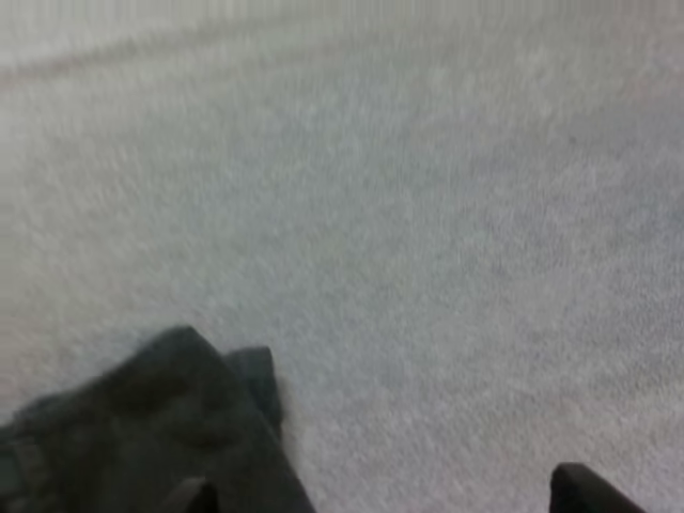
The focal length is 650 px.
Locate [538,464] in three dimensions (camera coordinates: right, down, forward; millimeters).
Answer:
(96, 103, 343)

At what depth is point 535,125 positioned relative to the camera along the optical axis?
414 millimetres

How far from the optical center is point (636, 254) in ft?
1.277

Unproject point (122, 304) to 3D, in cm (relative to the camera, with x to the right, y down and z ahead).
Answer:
(-12.4, 2.0, 34.9)

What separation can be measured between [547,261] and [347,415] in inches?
5.82

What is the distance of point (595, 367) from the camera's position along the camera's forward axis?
14.30 inches

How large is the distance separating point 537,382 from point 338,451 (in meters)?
0.115

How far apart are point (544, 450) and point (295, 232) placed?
7.10 inches

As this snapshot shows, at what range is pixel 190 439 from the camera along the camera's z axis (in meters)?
0.317

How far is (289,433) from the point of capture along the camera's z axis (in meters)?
0.332

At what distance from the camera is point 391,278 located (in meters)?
0.370

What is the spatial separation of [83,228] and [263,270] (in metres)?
0.100

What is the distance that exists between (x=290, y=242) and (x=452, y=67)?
0.158 m

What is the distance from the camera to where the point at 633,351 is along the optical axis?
0.369 m

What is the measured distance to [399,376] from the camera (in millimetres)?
349

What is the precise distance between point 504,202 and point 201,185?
0.591ft

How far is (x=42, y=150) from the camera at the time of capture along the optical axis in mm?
371

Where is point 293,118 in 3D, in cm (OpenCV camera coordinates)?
(-3.7, -9.1, 39.6)
